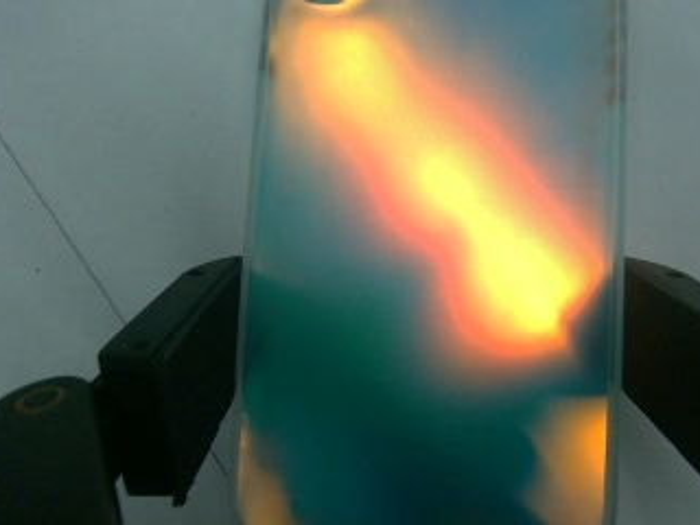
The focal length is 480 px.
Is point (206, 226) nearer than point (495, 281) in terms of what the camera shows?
No

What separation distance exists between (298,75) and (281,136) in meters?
0.012

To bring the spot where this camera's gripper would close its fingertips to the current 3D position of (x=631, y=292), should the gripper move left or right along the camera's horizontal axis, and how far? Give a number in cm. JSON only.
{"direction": "right", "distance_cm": 3.3}

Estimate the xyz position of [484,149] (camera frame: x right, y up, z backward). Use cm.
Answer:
(2.5, 2.1, -8.7)

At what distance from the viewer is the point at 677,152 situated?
0.100 m

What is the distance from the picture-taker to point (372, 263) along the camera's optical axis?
0.284ft

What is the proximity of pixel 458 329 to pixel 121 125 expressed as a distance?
8.6 cm

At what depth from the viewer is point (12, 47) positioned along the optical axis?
11.2 cm

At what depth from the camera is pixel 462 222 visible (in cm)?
8.6

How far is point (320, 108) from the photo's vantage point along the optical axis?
90mm

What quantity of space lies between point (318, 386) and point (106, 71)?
85 mm

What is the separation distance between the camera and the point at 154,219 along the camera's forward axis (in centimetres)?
10.7

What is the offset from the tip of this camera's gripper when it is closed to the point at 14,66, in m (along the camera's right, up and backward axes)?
(-0.092, 0.051, 0.000)

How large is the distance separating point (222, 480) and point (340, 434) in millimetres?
24

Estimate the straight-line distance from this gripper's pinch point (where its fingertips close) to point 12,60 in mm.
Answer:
106

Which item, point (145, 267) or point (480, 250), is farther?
point (145, 267)

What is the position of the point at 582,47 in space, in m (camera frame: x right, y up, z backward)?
(0.044, 0.041, -0.087)

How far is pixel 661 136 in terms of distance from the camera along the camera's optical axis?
0.330 feet

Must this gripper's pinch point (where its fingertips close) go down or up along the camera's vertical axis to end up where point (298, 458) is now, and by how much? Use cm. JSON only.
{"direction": "down", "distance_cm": 2.9}

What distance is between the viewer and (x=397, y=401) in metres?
0.084

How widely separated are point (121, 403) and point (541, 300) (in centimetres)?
6.8

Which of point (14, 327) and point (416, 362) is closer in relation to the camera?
point (416, 362)

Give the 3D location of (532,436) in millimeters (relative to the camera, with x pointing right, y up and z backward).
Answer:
(33, -31, -82)

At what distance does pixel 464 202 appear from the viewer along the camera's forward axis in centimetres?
8.6

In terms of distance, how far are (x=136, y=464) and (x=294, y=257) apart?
40mm
